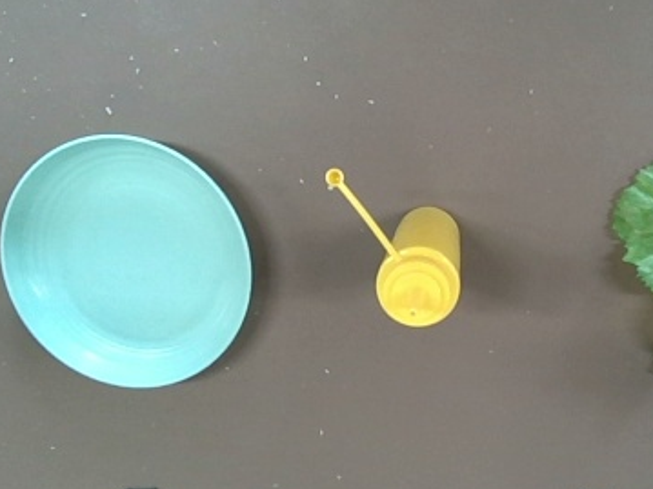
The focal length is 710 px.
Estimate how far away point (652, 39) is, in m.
0.49
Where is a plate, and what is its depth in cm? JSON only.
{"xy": [122, 242], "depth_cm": 54.9}
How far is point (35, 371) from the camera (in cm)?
58.8
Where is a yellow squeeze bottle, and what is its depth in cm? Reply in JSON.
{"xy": [419, 279], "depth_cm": 38.8}
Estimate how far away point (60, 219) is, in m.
0.55
